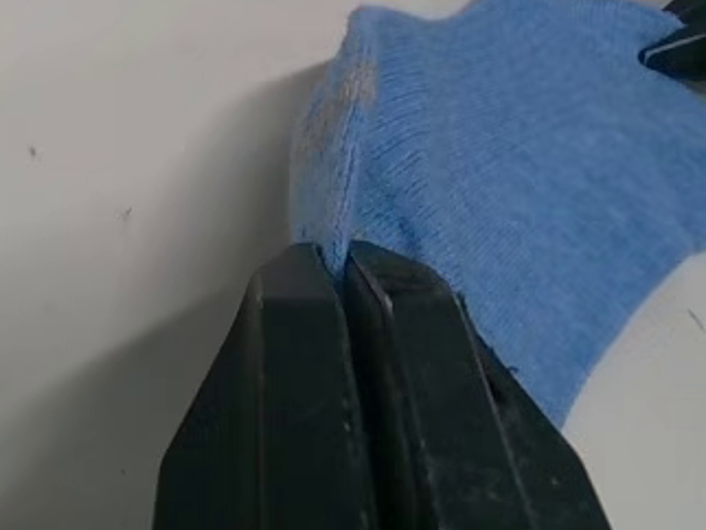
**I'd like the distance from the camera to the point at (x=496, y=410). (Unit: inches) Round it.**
about 3 in

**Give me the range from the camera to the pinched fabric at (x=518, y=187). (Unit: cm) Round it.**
about 18 cm

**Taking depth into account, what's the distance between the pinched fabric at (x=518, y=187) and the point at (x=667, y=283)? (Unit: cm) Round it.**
about 5 cm

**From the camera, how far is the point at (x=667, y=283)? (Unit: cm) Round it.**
about 21 cm

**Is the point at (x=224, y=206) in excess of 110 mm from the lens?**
yep

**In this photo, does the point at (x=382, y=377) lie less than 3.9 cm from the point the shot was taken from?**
nope

